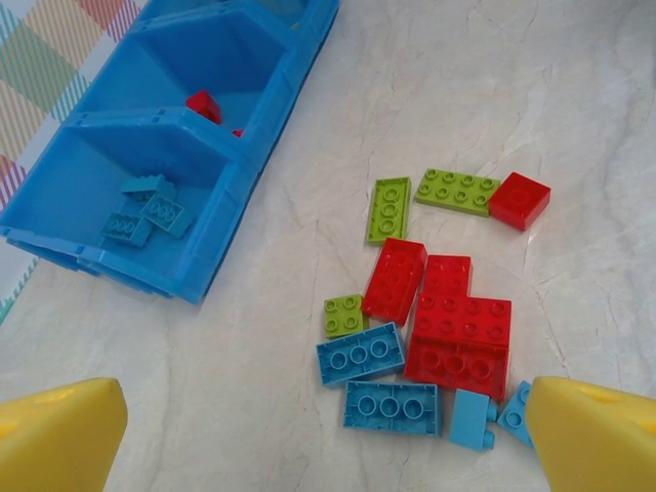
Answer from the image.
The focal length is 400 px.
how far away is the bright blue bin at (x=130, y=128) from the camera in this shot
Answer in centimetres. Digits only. 40.6
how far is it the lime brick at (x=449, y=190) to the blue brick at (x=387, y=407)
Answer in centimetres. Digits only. 18.2
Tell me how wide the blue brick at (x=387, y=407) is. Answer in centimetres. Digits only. 3.1
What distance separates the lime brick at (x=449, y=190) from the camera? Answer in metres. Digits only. 0.340
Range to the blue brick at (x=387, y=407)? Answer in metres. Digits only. 0.272
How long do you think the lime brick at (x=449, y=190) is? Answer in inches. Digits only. 2.3
